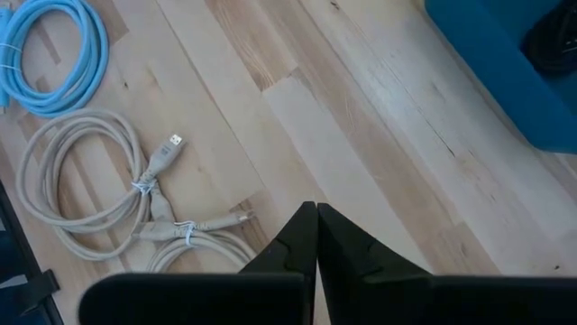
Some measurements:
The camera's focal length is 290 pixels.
Input: Which of the surface at (402, 39) and the surface at (500, 58) is at the front, depth-wise?
Output: surface at (500, 58)
Input: depth of the surface at (123, 239)
Give it in millimetres.
Output: 308
Input: Between the surface at (500, 58) and the surface at (402, 39), how far is it, in millimetres?
Output: 86
